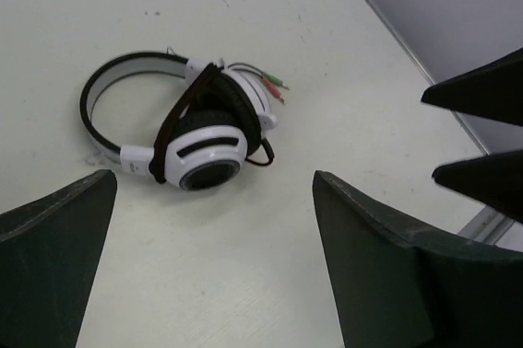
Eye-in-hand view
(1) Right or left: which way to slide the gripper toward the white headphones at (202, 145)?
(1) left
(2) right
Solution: 1
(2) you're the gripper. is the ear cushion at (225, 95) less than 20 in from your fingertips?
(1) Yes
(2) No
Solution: 1
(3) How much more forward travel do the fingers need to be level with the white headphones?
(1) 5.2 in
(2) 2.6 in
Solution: 1
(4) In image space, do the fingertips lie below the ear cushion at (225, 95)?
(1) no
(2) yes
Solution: 2
